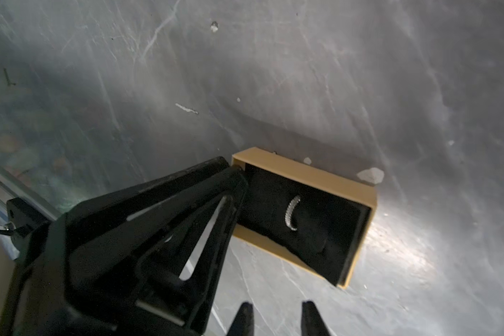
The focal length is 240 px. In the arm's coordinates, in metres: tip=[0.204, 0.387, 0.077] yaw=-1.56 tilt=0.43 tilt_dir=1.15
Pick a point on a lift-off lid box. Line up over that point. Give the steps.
Lift-off lid box: at (306, 178)
Spot straight below the gripper: (304, 250)
Gap right in the image ≈ -0.002 m
Gap up in the image ≈ 0.040 m
Image right, in the arm's axes = (cos(yaw), sin(yaw)) = (cos(-1.56), sin(-1.56)) = (0.011, -1.000)
Image up, in the arm's axes = (-sin(yaw), cos(yaw)) = (1.000, 0.011)
Move = gap right × image right + gap up × image up = -0.002 × (0.011, -1.000) + 0.040 × (1.000, 0.011) = (0.040, 0.002) m
Goal = tip + move = (0.204, 0.387) + (0.040, 0.002) = (0.244, 0.389) m
Distance to move = √(0.040² + 0.002²) = 0.040 m
Already lined up (within 0.02 m)? 0.040 ≥ 0.02, so no
